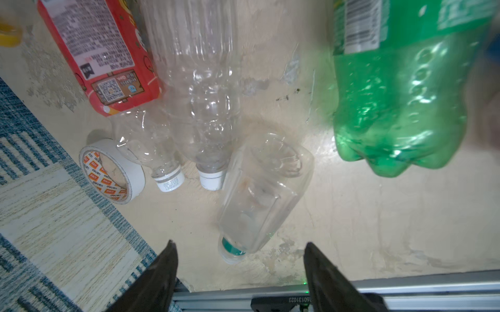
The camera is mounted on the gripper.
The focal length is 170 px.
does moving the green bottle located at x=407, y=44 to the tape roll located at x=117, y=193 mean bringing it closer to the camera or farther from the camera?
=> farther
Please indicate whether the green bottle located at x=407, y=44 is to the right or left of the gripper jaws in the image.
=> right
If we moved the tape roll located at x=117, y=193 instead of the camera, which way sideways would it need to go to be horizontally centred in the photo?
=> right
